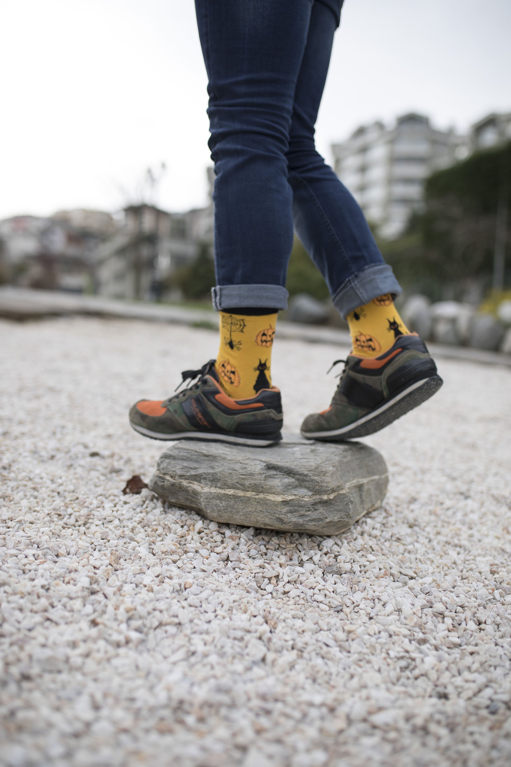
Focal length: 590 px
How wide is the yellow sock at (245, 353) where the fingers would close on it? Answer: ~3.7 inches
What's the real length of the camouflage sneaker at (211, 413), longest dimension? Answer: ~11.2 inches
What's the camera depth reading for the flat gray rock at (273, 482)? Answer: ~40.9 inches
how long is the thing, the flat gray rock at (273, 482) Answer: ~16.6 inches
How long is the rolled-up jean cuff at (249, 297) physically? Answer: ~5.1 inches
